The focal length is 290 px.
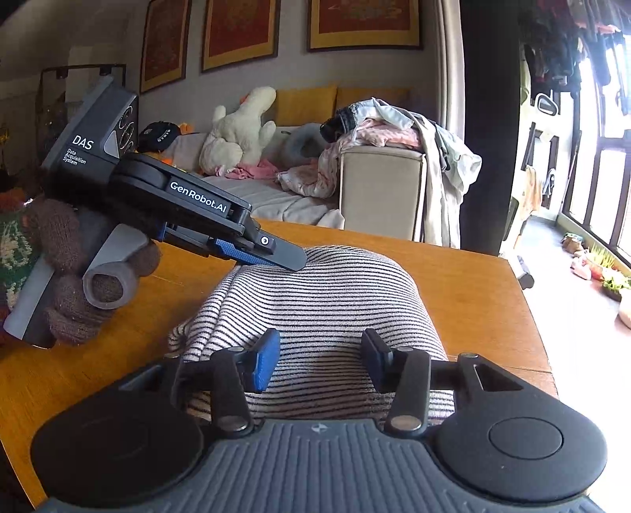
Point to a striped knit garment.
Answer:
(322, 299)

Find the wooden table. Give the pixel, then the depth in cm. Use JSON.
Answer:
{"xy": [473, 284], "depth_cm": 34.5}

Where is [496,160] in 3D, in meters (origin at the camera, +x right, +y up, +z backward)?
(0.786, 0.478, -1.072)

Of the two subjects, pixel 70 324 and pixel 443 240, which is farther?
pixel 443 240

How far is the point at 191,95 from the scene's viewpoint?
1952 millimetres

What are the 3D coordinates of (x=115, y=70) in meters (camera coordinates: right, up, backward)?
(-2.184, 2.129, -2.030)

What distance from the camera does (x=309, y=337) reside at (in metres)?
0.150

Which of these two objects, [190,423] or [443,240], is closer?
[190,423]

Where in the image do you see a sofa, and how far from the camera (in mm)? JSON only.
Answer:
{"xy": [378, 189], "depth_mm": 828}

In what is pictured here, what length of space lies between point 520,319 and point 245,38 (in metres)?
2.292

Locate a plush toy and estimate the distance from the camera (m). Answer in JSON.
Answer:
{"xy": [237, 130], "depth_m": 1.511}

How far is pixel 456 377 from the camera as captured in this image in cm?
8.4

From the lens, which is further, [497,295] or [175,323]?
[497,295]

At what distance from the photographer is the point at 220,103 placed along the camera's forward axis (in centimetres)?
187.4

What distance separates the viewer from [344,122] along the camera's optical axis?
81.2cm

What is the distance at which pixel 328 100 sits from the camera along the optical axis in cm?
151.0

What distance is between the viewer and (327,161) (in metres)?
0.949

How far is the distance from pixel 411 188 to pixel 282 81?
4.628ft

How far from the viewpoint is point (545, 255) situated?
78.96 inches

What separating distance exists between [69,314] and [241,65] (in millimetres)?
2200

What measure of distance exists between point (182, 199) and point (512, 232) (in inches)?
68.73
